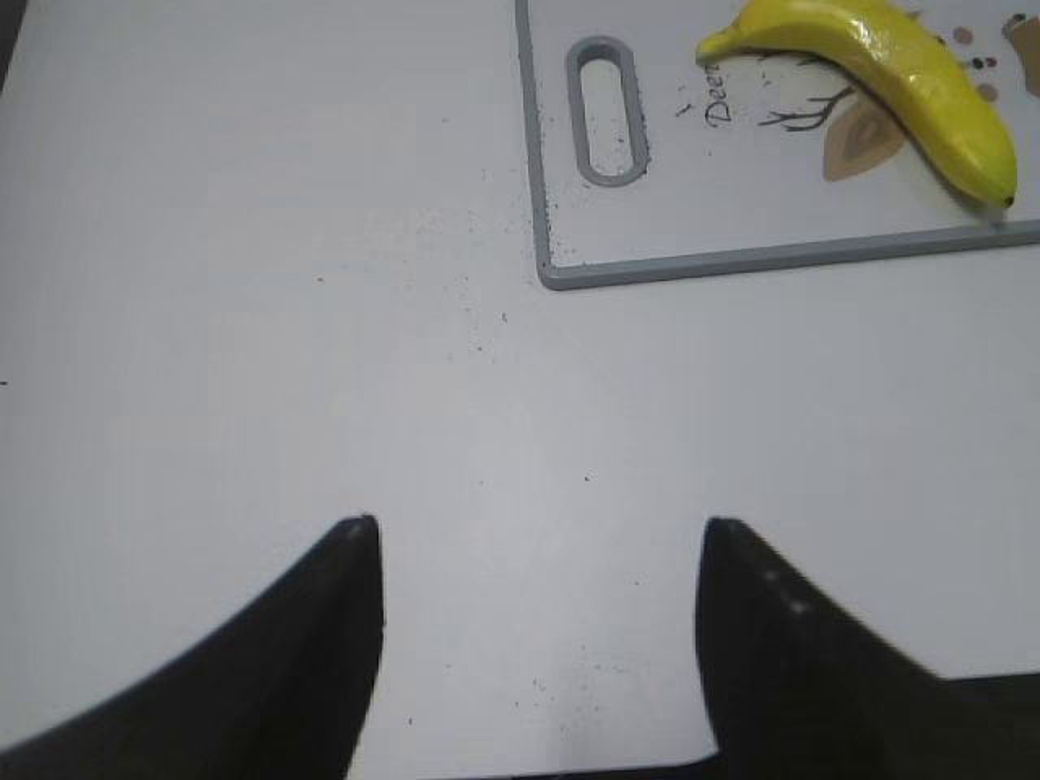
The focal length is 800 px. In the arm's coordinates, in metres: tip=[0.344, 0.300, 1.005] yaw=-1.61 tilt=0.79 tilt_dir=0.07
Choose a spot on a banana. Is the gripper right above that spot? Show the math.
Banana: pixel (868, 36)
Where the gripper would land: (589, 677)
Gap right in the image ≈ 0.157 m
Gap up in the image ≈ 0.322 m
Image right, in the arm's axes = (cos(yaw), sin(yaw)) = (cos(-1.61), sin(-1.61)) = (-0.039, -0.999)
Image up, in the arm's axes = (-sin(yaw), cos(yaw)) = (0.999, -0.039)
Move = gap right · image right + gap up · image up = 0.157 · (-0.039, -0.999) + 0.322 · (0.999, -0.039) = (0.316, -0.169) m
Goal = tip + move = (0.344, 0.300) + (0.316, -0.169) = (0.660, 0.131) m
Distance to move = √(0.316² + (-0.169)²) = 0.358 m
Lined up (within 0.02 m)? 0.358 ≥ 0.02, so no
